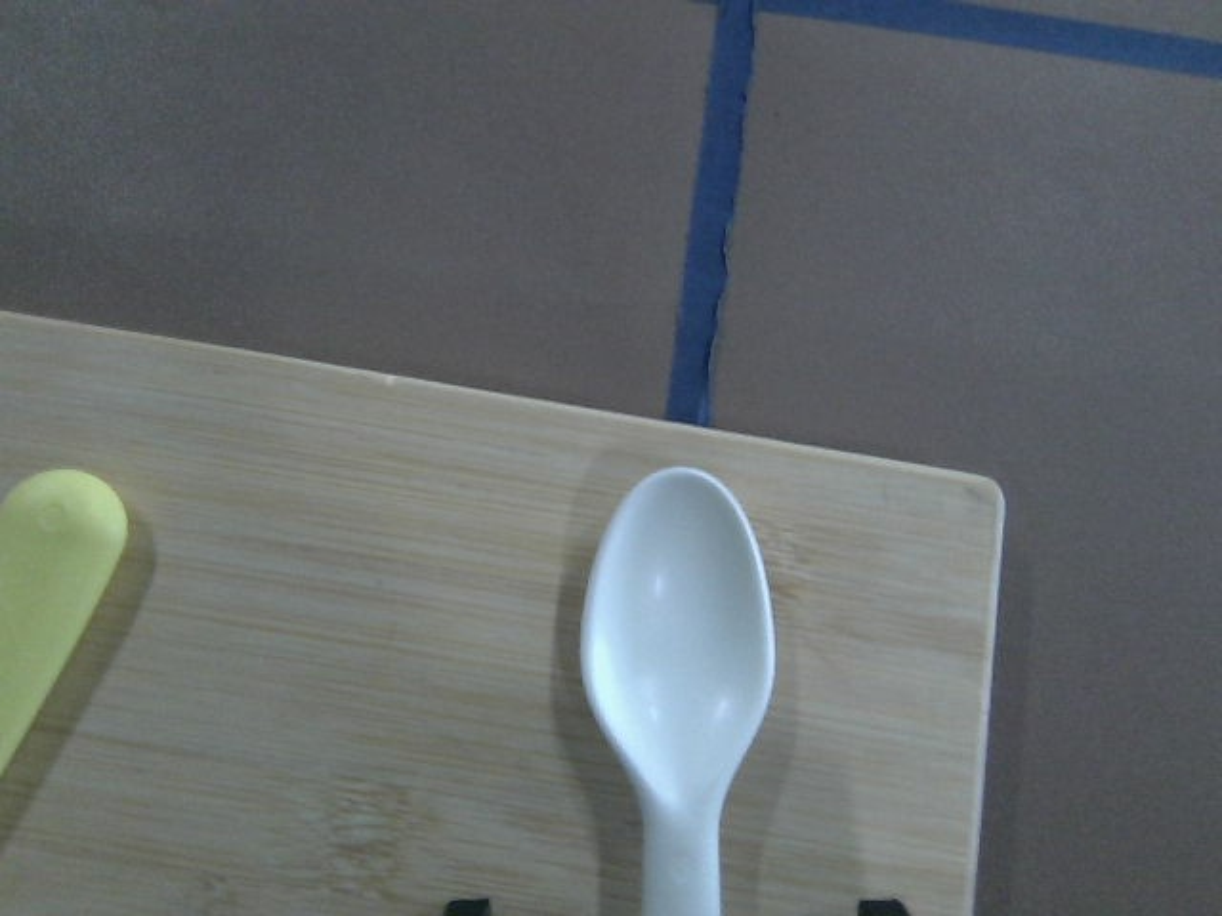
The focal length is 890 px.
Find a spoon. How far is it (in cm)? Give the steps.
Pixel: (676, 624)
Endpoints: (587, 691), (770, 691)
Size in pixels = 770 - 587 = 183 px
Actual size: about 3.2 cm
Depth = focal length * actual size / size in pixels = 890 * 3.2 / 183 = 15.6 cm
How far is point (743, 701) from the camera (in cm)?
15.4
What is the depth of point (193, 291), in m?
0.187
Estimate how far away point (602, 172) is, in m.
0.196
